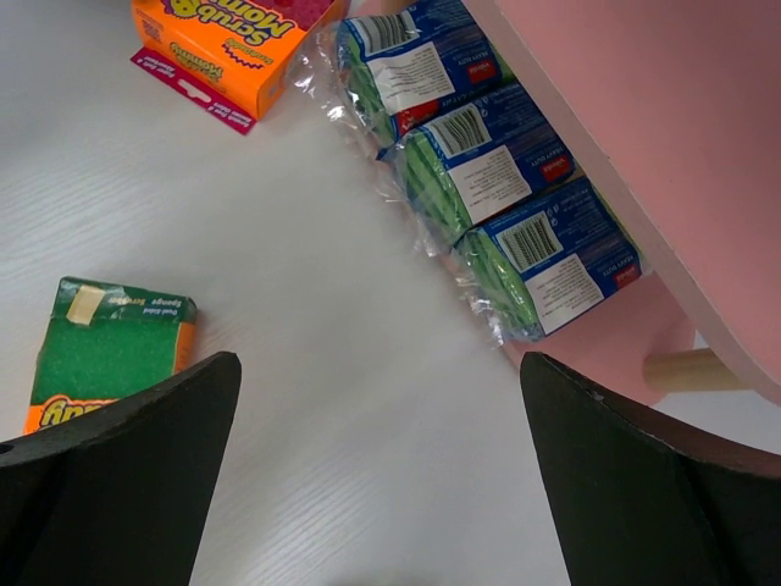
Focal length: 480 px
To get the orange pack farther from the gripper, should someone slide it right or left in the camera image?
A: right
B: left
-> B
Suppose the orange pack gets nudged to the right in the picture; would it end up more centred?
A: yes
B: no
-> A
